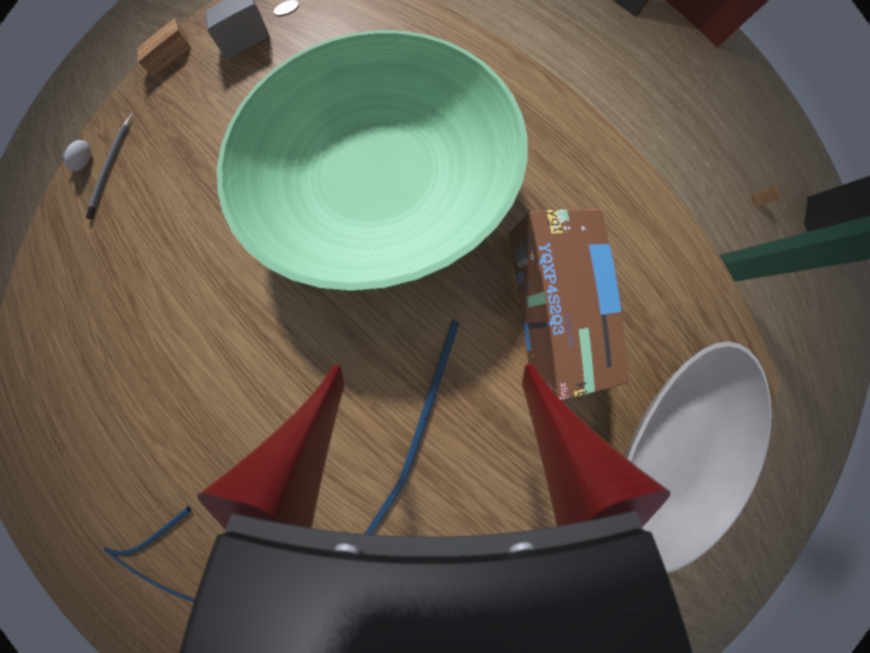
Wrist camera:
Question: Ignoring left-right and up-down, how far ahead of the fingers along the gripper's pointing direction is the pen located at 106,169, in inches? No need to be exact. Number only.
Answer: 4

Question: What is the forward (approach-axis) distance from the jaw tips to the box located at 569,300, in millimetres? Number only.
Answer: 31

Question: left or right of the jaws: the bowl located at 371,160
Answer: left

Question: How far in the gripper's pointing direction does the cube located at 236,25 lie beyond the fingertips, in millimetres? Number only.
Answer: 141

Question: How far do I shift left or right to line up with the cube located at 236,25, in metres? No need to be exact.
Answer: left 0.15

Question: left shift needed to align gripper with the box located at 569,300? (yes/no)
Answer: no

